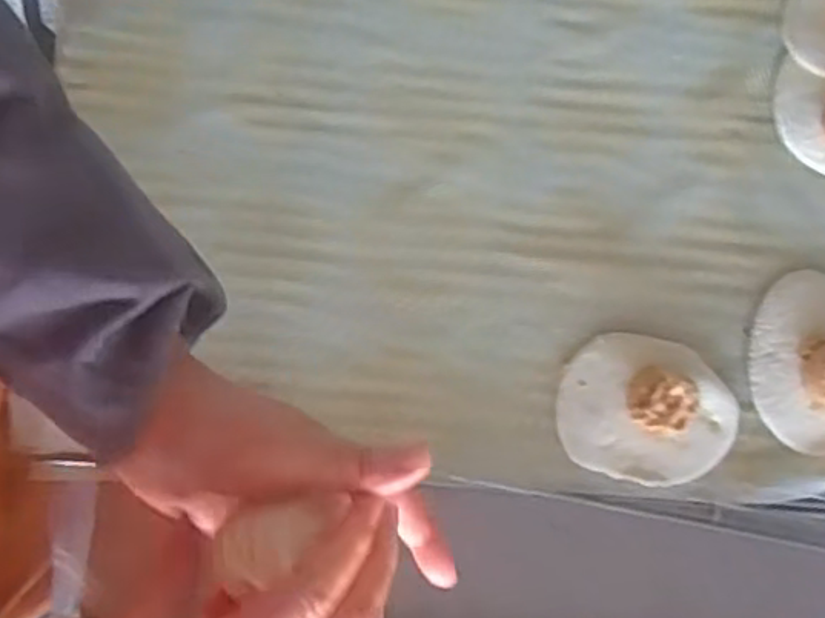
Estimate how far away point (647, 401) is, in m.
0.51
